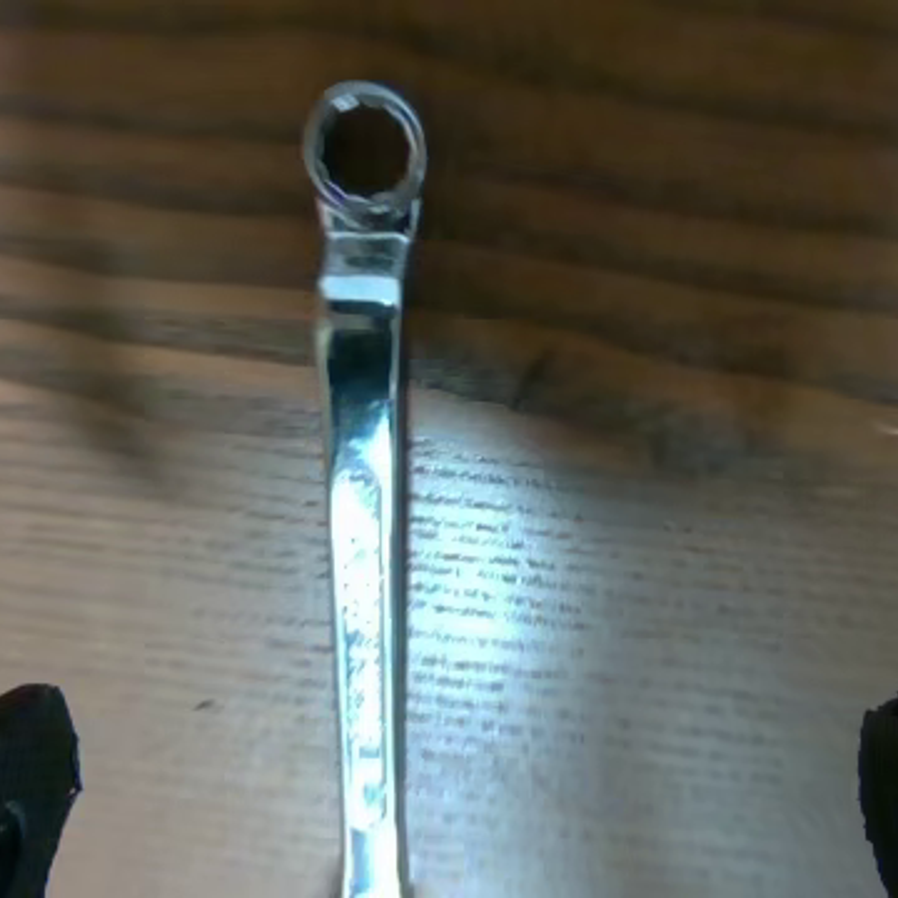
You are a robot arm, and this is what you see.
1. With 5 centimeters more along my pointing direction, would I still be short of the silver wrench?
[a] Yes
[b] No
[b] No
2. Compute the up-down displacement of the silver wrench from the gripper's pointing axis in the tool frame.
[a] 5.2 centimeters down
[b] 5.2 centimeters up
[b] 5.2 centimeters up
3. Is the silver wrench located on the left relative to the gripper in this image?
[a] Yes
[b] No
[a] Yes
